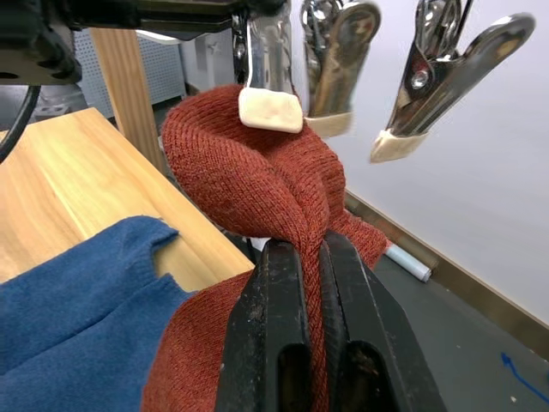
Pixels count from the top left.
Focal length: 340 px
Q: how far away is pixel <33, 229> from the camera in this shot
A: Around 31.8 cm
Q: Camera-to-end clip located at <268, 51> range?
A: Around 11.3 cm
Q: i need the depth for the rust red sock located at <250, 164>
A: Around 9.3 cm
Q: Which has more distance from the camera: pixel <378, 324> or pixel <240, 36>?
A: Pixel <240, 36>
